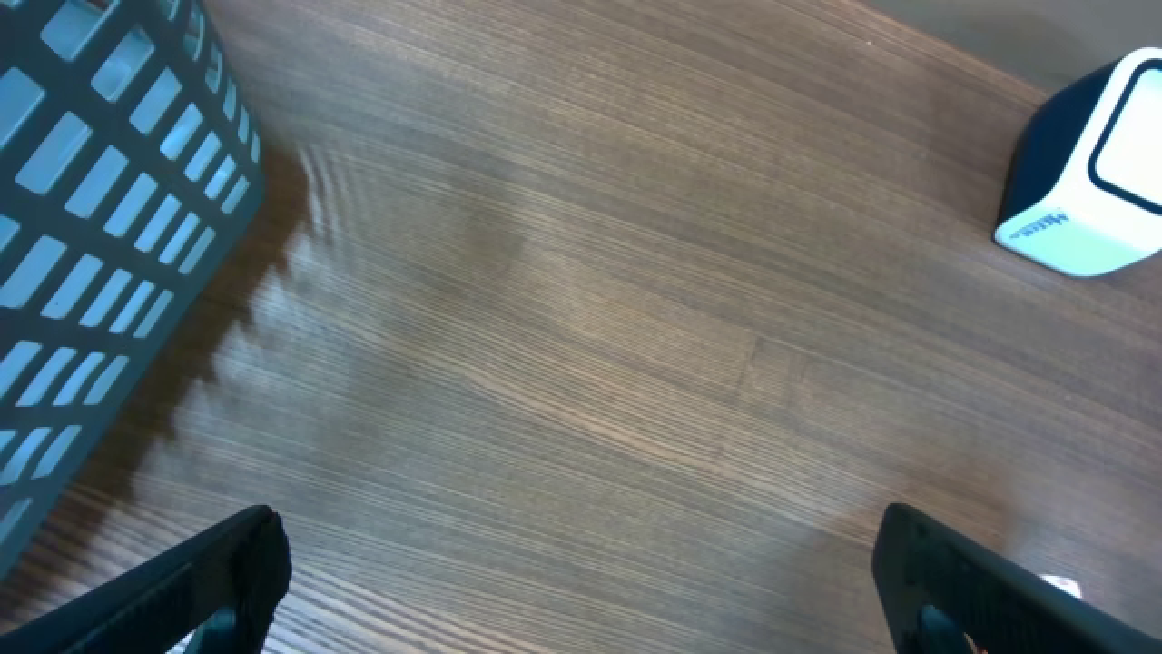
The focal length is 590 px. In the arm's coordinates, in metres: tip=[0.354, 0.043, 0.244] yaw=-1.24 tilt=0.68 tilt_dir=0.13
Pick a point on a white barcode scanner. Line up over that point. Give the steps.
White barcode scanner: at (1083, 193)
Going straight down, the gripper lands at: (510, 474)
Offset right in the picture ≈ 0.353 m
Offset up in the picture ≈ 0.174 m
Picture right, in the arm's axes = (cos(yaw), sin(yaw)) = (cos(-1.24), sin(-1.24)) = (0.325, -0.946)
Picture up, in the arm's axes = (-sin(yaw), cos(yaw)) = (0.946, 0.325)
Move = offset right × picture right + offset up × picture up = 0.353 × (0.325, -0.946) + 0.174 × (0.946, 0.325) = (0.279, -0.277) m
Target = tip + move = (0.354, 0.043) + (0.279, -0.277) = (0.633, -0.234) m
Distance to move = √(0.279² + (-0.277)²) = 0.393 m
Lined up already (within 0.02 m)? 0.393 ≥ 0.02, so no
